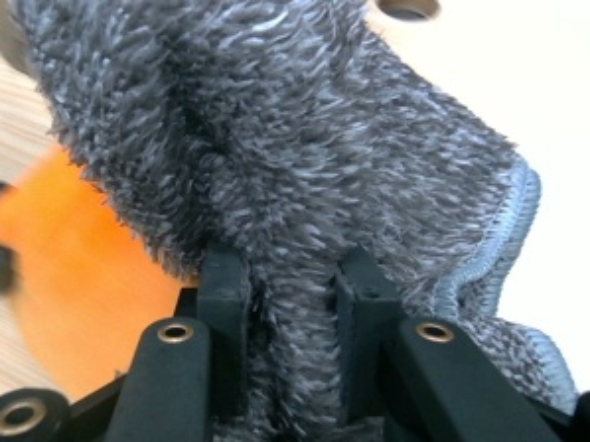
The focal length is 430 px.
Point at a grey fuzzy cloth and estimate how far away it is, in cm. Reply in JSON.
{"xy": [259, 133], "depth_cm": 8.3}
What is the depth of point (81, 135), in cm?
8.5
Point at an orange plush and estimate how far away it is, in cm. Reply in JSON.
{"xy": [52, 214], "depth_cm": 12.4}
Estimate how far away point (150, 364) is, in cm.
6.4
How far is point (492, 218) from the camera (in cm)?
10.7
